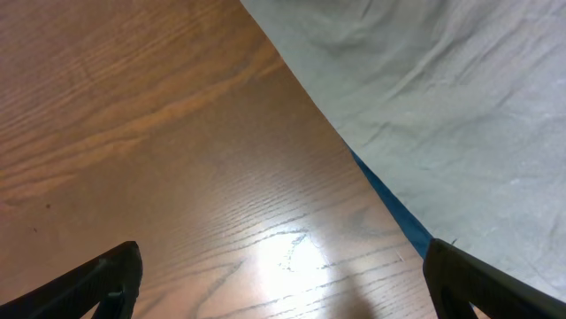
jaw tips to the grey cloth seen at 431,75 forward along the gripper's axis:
0.229 m.
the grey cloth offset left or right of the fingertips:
0.152 m right.
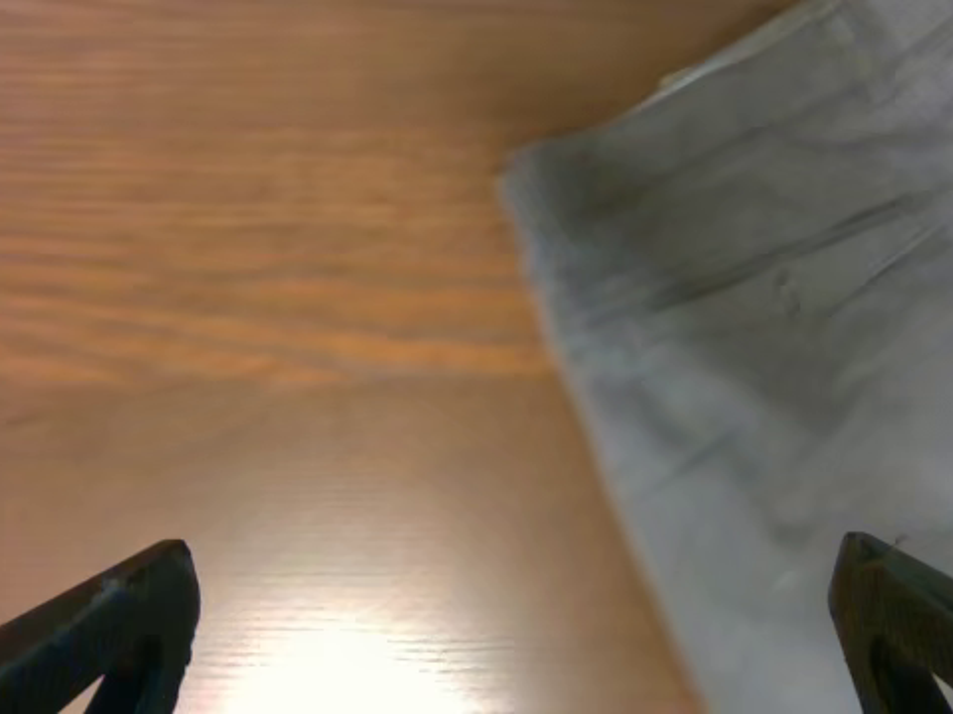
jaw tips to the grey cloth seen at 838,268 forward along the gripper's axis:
0.218 m.
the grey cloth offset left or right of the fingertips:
0.153 m right.
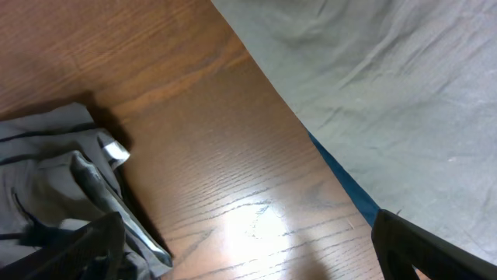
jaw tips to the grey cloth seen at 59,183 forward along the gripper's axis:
0.195 m.
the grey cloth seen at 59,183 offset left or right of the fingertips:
0.241 m left.
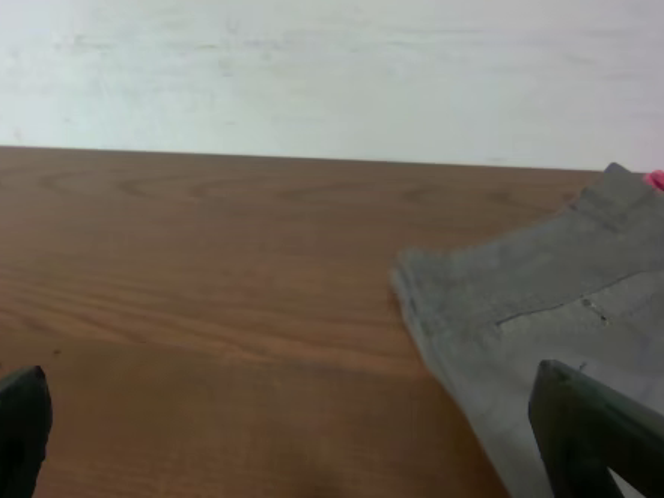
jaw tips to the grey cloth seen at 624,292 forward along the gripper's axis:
0.225 m.
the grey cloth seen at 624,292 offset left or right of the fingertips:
0.240 m right.
